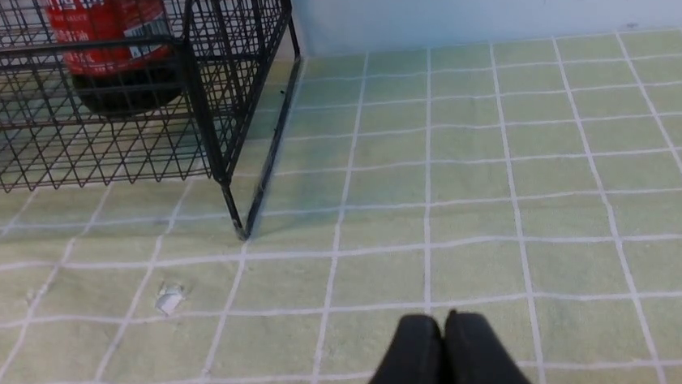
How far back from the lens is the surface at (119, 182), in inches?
around 19 inches
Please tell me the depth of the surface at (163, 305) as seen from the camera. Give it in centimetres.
around 38 centimetres
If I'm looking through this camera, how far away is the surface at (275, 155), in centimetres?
around 48 centimetres
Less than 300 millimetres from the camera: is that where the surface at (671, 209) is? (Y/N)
N
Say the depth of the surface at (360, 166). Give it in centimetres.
around 46 centimetres
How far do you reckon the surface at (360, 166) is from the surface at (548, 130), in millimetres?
around 125 millimetres
